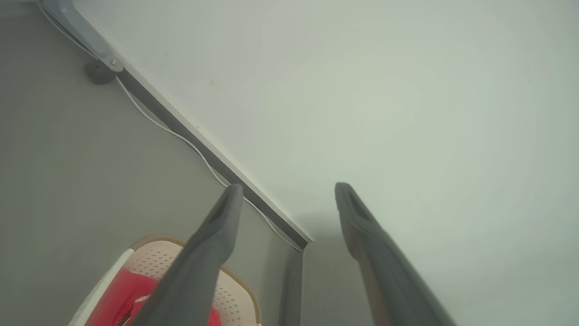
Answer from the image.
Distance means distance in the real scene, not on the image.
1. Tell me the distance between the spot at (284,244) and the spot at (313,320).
Approximately 0.349 m
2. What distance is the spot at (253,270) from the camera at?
Approximately 0.702 m
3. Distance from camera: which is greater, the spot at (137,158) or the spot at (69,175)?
The spot at (137,158)
